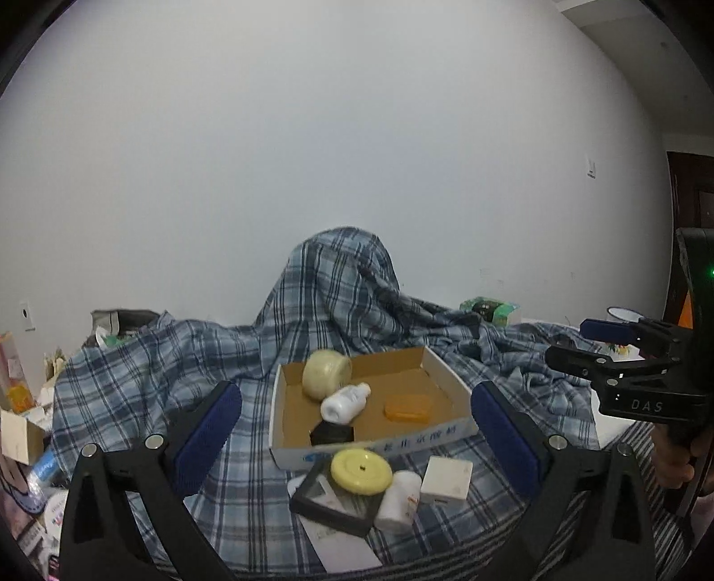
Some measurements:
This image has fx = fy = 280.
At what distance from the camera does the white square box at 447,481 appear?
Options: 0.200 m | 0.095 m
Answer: 0.200 m
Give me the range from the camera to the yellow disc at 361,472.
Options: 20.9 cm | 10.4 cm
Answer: 20.9 cm
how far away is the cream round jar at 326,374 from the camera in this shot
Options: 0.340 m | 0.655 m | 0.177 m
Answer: 0.340 m
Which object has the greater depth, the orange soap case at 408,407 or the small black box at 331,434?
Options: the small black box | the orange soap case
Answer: the orange soap case
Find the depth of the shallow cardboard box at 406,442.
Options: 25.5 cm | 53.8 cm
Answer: 25.5 cm
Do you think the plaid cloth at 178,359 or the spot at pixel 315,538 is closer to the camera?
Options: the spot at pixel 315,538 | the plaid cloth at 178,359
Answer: the spot at pixel 315,538
